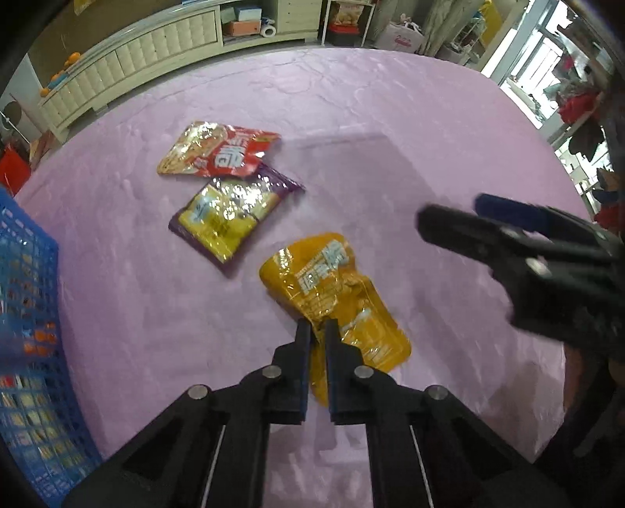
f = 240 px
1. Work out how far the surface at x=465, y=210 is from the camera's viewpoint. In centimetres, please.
About 18.2 cm.
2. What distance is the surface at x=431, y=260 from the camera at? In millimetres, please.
About 161 mm.
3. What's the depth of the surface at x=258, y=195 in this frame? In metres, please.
About 0.155 m.
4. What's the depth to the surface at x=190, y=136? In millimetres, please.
About 169 mm.
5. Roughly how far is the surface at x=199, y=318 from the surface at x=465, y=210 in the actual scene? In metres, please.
About 0.224 m.
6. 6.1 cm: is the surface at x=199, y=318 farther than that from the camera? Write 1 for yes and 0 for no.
1
